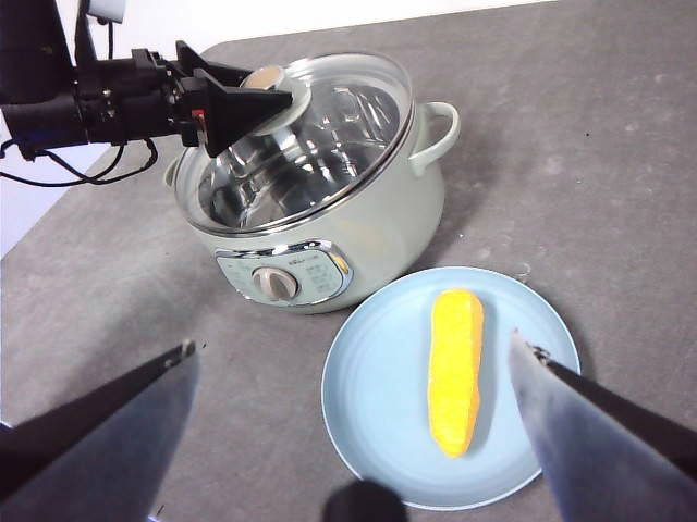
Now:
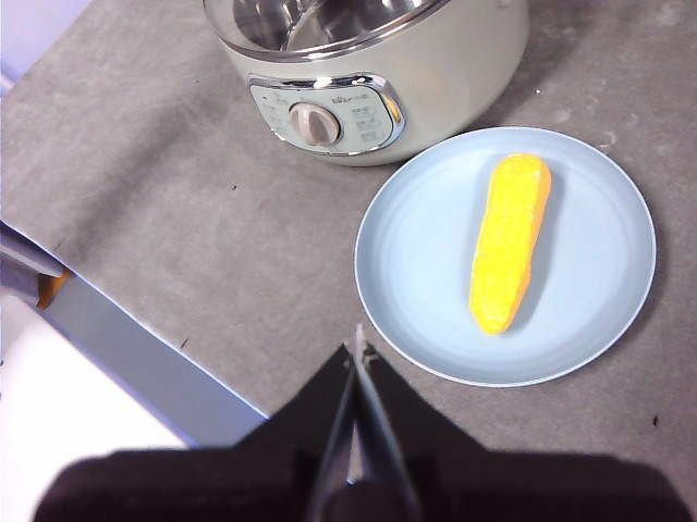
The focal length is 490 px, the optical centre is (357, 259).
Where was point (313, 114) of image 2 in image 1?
[273, 276]
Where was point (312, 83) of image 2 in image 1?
[270, 251]
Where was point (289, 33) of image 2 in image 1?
[247, 210]
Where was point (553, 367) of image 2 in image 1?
[514, 481]
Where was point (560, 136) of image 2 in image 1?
[484, 271]
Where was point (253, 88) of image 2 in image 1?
[219, 259]
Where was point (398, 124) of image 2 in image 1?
[346, 275]
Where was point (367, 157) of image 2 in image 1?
[323, 305]
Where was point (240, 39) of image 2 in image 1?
[204, 220]
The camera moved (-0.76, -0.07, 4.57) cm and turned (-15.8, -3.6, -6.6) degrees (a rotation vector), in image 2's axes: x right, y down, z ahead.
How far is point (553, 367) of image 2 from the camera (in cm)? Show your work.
Same point in image 1: (514, 481)
Lens distortion: small
With the camera's turn undone = (514, 481) rotated by (15.8, 3.6, 6.6) degrees = (516, 352)
Parallax in x = 516 − 553 = -37 px
Pixels from centre = 516 − 357 = 159 px
Depth = (focal length × move right − pixels from centre × move ahead) / parallax = (490 × (-0.76) − 159 × 4.57) / (-37) = (-372.4 − 726.63) / (-37) = -1099.03 / (-37) = 29.7 cm
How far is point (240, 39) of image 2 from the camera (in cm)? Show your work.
Same point in image 1: (204, 220)
Lens distortion: small
With the camera's turn undone = (204, 220) rotated by (15.8, 3.6, 6.6) degrees = (242, 63)
Parallax in y = 63 − 39 = 24 px
Pixels from centre = 63 − 259 = -196 px
Depth = (focal length × move down − pixels from centre × move ahead) / parallax = (490 × (-0.07) − (-196) × 4.57) / 24 = (-34.3 − (-895.72)) / 24 = 861.42 / 24 = 35.9 cm
